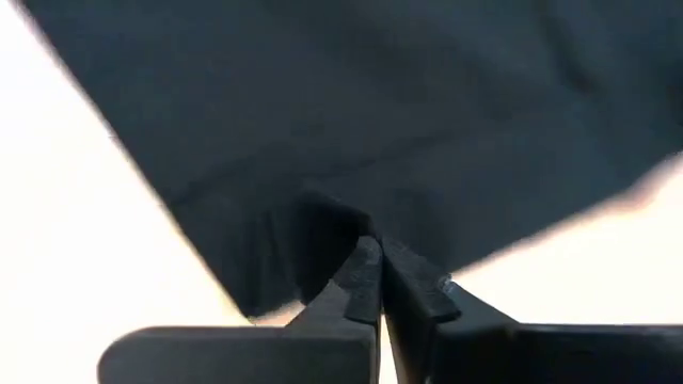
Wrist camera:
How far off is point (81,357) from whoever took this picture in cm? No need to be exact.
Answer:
~13 cm
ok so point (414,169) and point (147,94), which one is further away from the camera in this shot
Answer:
point (414,169)
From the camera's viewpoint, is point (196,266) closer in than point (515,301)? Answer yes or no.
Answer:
yes
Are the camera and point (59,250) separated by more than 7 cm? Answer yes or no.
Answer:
yes
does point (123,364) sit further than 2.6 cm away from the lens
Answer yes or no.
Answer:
yes
